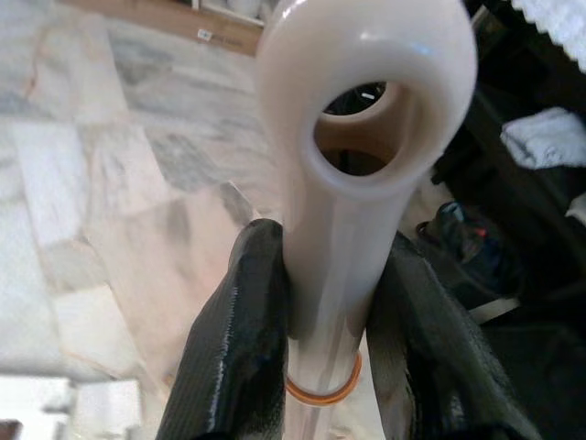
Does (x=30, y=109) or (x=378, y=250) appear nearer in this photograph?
(x=378, y=250)

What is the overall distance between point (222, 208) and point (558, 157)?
893mm

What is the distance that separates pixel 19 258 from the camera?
0.720 meters

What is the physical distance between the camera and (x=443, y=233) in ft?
3.139

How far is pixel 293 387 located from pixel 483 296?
0.902 metres

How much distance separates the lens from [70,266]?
74.9 centimetres

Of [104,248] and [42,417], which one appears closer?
[42,417]

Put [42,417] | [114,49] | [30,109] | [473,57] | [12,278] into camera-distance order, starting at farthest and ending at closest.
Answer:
[114,49]
[30,109]
[12,278]
[42,417]
[473,57]

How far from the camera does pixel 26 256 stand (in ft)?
2.386

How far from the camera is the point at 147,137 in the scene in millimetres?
1002

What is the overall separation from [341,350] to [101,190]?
90.9cm

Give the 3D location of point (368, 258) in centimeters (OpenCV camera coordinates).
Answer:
(1.3, 0.7, 6.8)

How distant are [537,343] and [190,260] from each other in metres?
0.872

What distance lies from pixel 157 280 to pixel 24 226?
282mm

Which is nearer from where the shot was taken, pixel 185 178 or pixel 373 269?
pixel 373 269

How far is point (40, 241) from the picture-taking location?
75.4 centimetres

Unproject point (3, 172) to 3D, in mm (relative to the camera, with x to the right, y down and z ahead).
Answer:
(-629, -100, 796)

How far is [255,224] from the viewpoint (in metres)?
0.103

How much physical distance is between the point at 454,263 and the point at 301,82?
35.73 inches

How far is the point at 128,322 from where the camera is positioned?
2.411 ft

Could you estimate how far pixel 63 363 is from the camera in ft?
2.121

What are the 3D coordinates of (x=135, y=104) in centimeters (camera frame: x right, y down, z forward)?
(-45.5, -32.2, 104.9)

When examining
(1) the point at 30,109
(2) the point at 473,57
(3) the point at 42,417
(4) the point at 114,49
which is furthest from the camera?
(4) the point at 114,49
